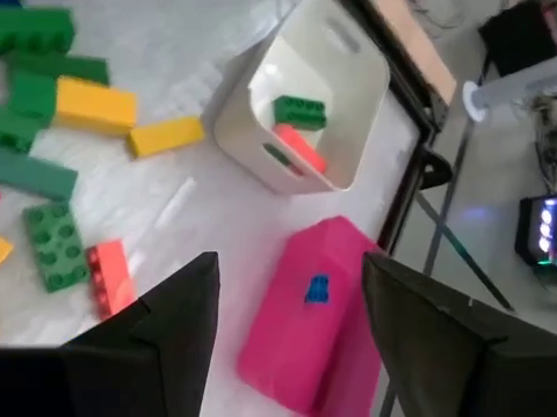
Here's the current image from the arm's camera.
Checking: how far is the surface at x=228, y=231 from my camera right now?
38.2 centimeters.
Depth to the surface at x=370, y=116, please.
43.4 centimeters.
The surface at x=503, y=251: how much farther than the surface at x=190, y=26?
227.8 centimeters.
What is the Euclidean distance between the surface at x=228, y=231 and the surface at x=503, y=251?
278.1 centimeters.
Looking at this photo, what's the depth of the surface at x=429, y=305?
7.4 centimeters.
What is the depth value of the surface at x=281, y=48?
46.7 centimeters.
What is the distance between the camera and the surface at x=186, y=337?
7.2 centimeters.
